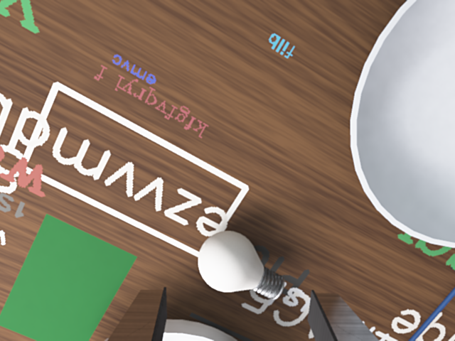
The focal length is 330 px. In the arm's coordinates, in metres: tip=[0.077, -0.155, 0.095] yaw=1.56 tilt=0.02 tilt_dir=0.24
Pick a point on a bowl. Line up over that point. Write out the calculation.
Bowl: at (441, 122)
Where the gripper would land: (223, 173)
Gap right in the picture ~ 0.129 m
Gap up in the picture ~ 0.036 m
Picture right, in the arm's axes = (cos(yaw), sin(yaw)) = (cos(1.56), sin(1.56)) = (0.011, 1.000)
Picture up, in the arm's axes = (-sin(yaw), cos(yaw)) = (-1.000, 0.011)
Move = gap right * picture right + gap up * picture up = 0.129 * (0.011, 1.000) + 0.036 * (-1.000, 0.011) = (-0.035, 0.129) m
Target = tip + move = (0.077, -0.155) + (-0.035, 0.129) = (0.042, -0.026) m
Length of the move = sqrt((-0.035)**2 + 0.129**2) = 0.134 m
Lined up before moving (within 0.02 m)? 0.134 >= 0.02, so no
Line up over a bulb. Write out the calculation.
Bulb: at (237, 266)
Where the gripper would land: (223, 173)
Gap right in the picture ~ 0.008 m
Gap up in the picture ~ -0.045 m
Picture right, in the arm's axes = (cos(yaw), sin(yaw)) = (cos(1.56), sin(1.56)) = (0.011, 1.000)
Picture up, in the arm's axes = (-sin(yaw), cos(yaw)) = (-1.000, 0.011)
Move = gap right * picture right + gap up * picture up = 0.008 * (0.011, 1.000) + (-0.045) * (-1.000, 0.011) = (0.045, 0.008) m
Target = tip + move = (0.077, -0.155) + (0.045, 0.008) = (0.122, -0.147) m
Length of the move = sqrt(0.045**2 + 0.008**2) = 0.046 m
Lined up before moving (within 0.02 m)? 0.046 >= 0.02, so no
